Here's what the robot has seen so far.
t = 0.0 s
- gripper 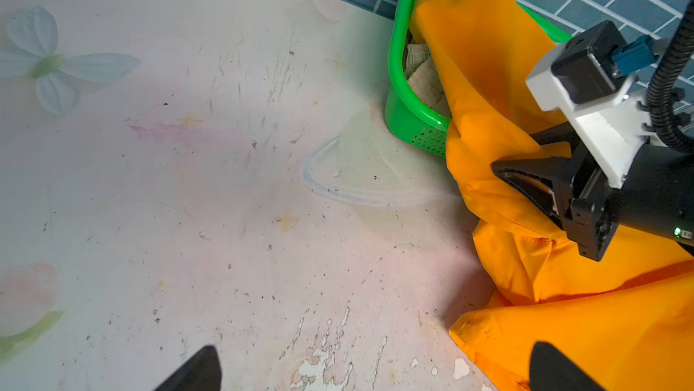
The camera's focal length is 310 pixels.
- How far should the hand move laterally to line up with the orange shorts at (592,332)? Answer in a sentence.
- In the left-right direction, the orange shorts at (592,332) are displaced from the claw by 20.2 cm right.
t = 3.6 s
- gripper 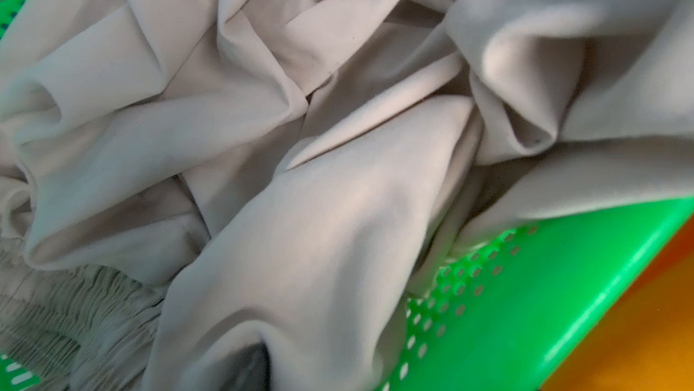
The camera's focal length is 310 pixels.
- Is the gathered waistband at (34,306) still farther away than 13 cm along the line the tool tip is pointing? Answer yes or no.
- no
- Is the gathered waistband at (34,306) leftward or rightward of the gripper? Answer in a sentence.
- Horizontally, the gathered waistband at (34,306) is offset from the gripper to the left.
